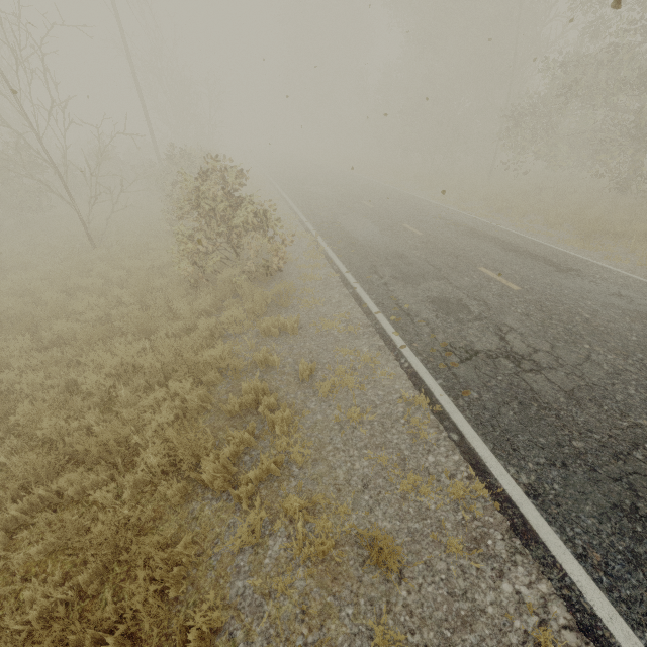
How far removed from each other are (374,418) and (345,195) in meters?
16.7

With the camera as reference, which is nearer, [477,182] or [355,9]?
[477,182]

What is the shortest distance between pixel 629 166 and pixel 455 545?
694 inches

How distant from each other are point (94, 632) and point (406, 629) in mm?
2846

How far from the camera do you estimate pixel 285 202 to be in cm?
1914

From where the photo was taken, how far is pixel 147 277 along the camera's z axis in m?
9.44

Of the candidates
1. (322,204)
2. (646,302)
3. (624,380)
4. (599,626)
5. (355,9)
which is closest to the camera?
(599,626)

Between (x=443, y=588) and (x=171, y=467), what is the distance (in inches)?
142

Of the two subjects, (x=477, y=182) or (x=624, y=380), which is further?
(x=477, y=182)

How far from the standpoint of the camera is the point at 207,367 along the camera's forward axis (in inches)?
243

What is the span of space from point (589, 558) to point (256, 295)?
22.6ft

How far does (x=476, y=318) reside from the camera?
275 inches

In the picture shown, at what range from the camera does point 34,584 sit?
3.46m

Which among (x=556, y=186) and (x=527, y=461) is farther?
(x=556, y=186)

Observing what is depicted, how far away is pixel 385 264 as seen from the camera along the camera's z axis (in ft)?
32.4

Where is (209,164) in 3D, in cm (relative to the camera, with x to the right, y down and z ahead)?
(-293, -411, 834)

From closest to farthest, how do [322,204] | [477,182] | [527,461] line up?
1. [527,461]
2. [322,204]
3. [477,182]

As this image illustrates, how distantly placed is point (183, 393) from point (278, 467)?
230 cm

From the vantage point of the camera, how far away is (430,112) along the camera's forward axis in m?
25.5

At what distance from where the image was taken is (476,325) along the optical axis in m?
6.79

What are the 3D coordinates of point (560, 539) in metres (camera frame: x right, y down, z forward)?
(2.49, 2.27, 3.40)

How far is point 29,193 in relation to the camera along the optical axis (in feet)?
50.1

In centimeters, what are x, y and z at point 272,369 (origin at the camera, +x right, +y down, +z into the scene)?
(-98, 88, 621)
